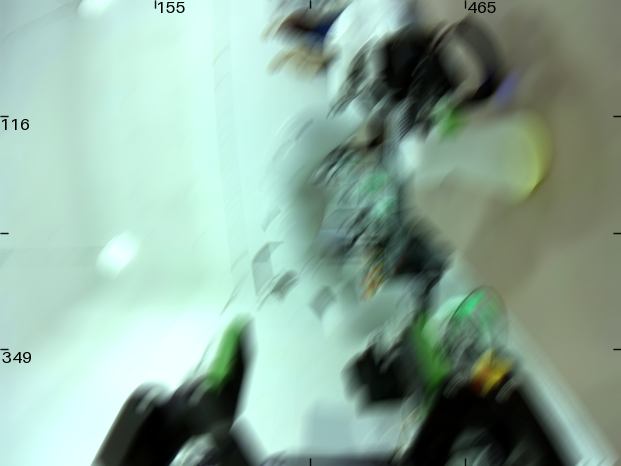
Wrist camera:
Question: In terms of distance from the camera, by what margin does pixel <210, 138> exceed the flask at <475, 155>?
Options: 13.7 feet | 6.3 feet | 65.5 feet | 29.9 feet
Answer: 13.7 feet

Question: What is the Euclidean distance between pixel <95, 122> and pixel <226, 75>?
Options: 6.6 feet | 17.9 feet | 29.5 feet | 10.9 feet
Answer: 6.6 feet

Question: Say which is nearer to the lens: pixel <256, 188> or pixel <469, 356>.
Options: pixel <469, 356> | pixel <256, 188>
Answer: pixel <469, 356>

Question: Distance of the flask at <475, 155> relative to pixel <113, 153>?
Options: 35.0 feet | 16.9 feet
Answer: 16.9 feet

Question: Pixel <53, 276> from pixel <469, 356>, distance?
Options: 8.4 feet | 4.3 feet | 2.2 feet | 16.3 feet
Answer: 16.3 feet

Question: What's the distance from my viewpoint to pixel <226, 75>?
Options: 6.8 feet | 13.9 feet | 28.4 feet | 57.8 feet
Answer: 13.9 feet

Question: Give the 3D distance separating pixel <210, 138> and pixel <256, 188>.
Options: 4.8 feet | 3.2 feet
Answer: 3.2 feet

